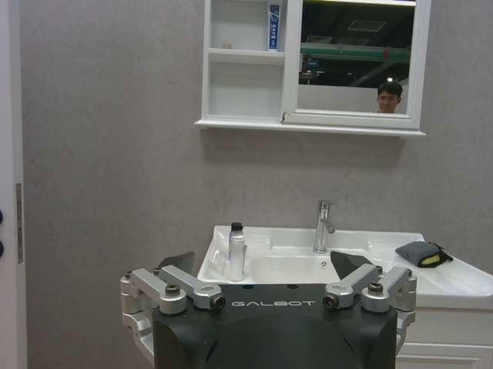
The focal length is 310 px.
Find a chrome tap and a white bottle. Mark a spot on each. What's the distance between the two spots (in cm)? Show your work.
Chrome tap: at (324, 230), depth ≈ 108.7 cm
White bottle: at (236, 237), depth ≈ 79.7 cm
Difference in the image plane ≈ 30.4 cm
Depth difference = 108.7 - 79.7 = 29.0 cm
Total distance = √(difference in the image plane² + depth difference²) = √(30.4² + 29.0²) = 42.0 cm
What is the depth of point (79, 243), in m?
1.17
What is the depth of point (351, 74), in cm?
104.6
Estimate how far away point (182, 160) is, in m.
1.14
